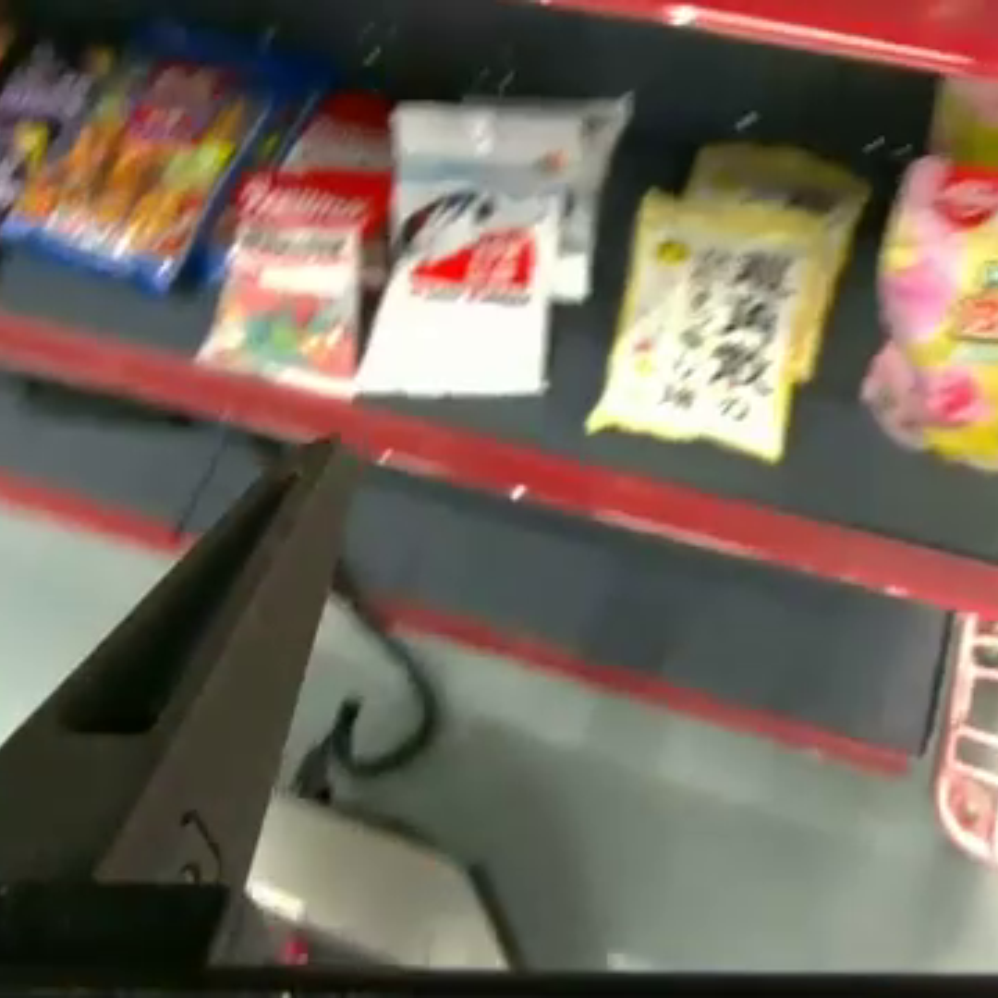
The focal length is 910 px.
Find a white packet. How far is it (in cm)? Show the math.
Location: (483, 156)
Edges: (451, 395), (491, 110)
Size in the image = sqrt((491 - 451)**2 + (395 - 110)**2) = 288 px
True size ~ 21.2 cm
Depth = focal length * true size / size in the image = 910 * 21.2 / 288 = 67.0 cm
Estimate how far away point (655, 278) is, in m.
0.639
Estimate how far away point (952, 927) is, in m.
0.922
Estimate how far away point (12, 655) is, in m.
1.100
